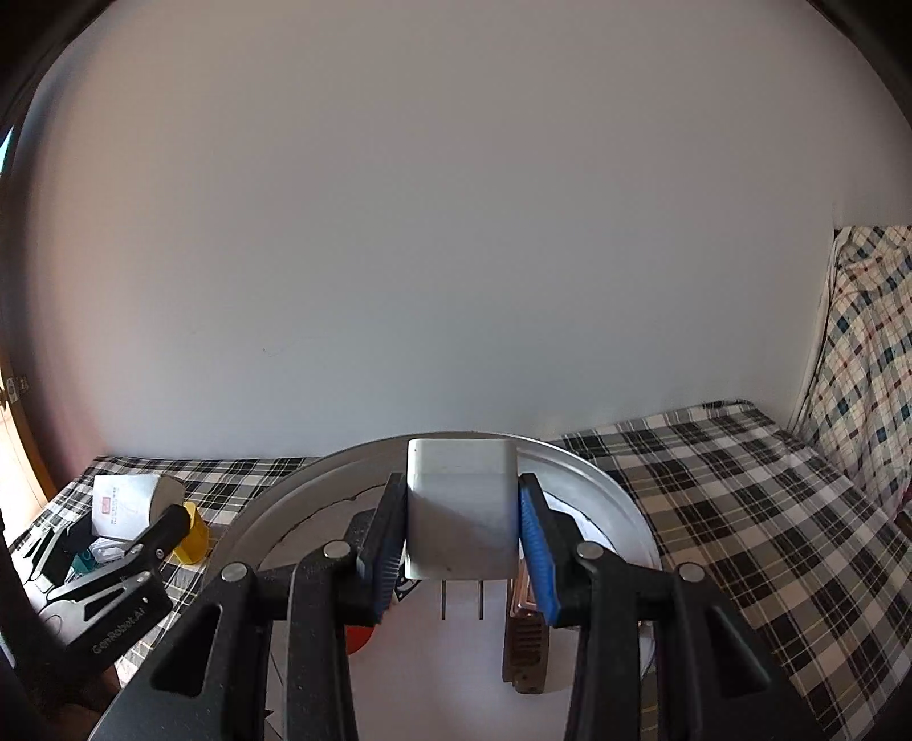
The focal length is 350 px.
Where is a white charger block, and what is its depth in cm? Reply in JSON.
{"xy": [456, 473], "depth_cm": 10.8}
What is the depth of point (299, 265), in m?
0.323
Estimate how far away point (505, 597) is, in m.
0.195
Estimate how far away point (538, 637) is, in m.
0.151
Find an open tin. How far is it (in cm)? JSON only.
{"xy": [599, 485], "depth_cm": 21.9}
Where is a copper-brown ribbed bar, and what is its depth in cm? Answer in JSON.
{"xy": [528, 650], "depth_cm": 14.4}
